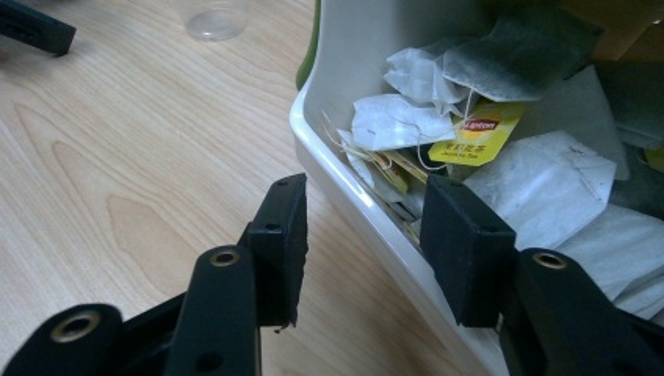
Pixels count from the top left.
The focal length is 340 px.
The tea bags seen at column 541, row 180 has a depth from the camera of 0.114 m.
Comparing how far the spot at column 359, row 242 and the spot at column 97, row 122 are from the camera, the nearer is the spot at column 359, row 242.
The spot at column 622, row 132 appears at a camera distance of 0.120 m.
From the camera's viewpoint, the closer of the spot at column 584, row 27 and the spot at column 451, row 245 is the spot at column 451, row 245.
